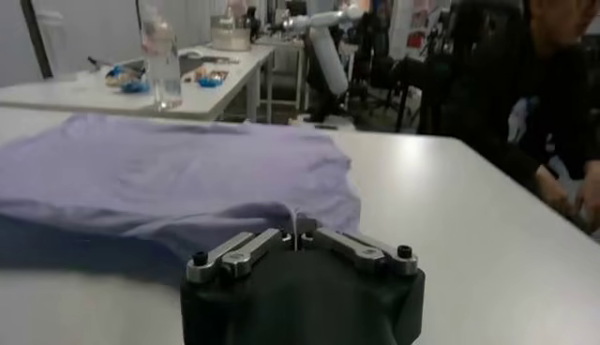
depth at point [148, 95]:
877 mm
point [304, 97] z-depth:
3978 mm
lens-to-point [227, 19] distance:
2129 mm
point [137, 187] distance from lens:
418 mm
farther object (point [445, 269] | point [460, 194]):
point [460, 194]
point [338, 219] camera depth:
376 mm
